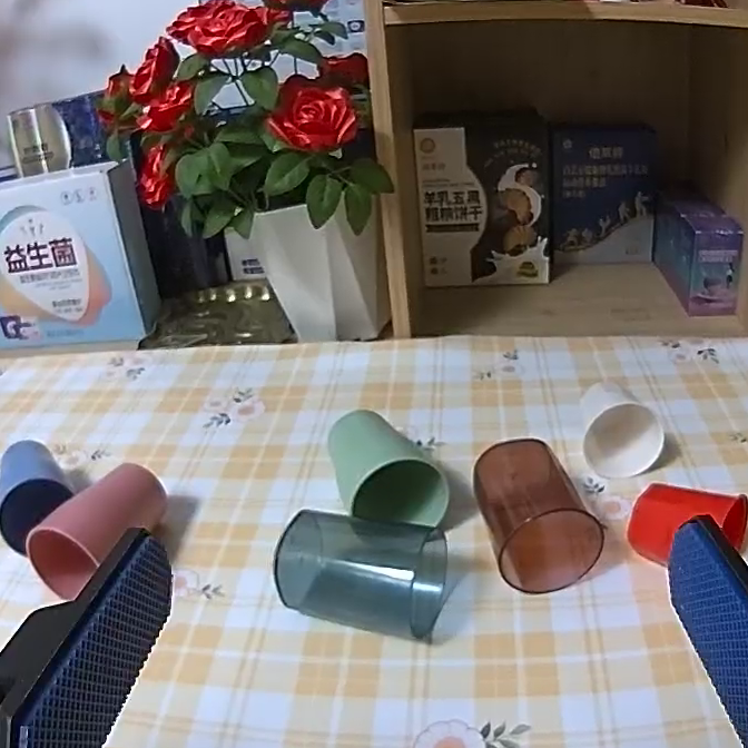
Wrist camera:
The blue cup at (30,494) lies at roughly 18 in from the camera.
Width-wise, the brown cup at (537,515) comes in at 2 in.
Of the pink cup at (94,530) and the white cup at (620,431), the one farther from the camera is the white cup.
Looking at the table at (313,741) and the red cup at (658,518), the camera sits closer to the table.
